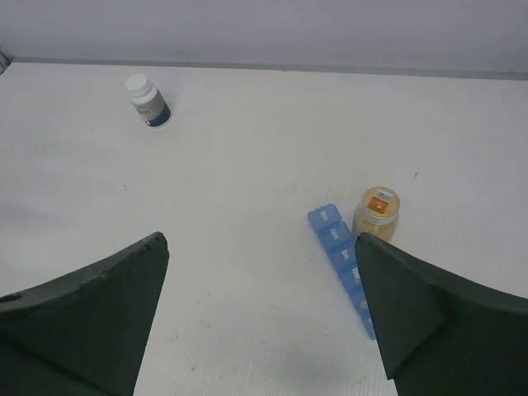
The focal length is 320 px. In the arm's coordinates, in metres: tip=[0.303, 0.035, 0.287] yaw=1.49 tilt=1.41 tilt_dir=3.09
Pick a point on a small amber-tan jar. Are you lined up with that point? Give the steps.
Small amber-tan jar: pixel (378, 208)
Where the gripper would land, going straight down: (302, 327)
Gap right in the image ≈ 0.092 m
Gap up in the image ≈ 0.103 m
Image right, in the arm's axes = (cos(yaw), sin(yaw)) = (cos(1.49), sin(1.49)) = (0.081, 0.997)
Image up, in the arm's axes = (-sin(yaw), cos(yaw)) = (-0.997, 0.081)
Move = gap right × image right + gap up × image up = 0.092 × (0.081, 0.997) + 0.103 × (-0.997, 0.081) = (-0.095, 0.100) m
Goal = tip + move = (0.303, 0.035) + (-0.095, 0.100) = (0.208, 0.135) m
Length of the move = √((-0.095)² + 0.100²) = 0.138 m
Lined up (within 0.02 m)? 0.138 ≥ 0.02, so no
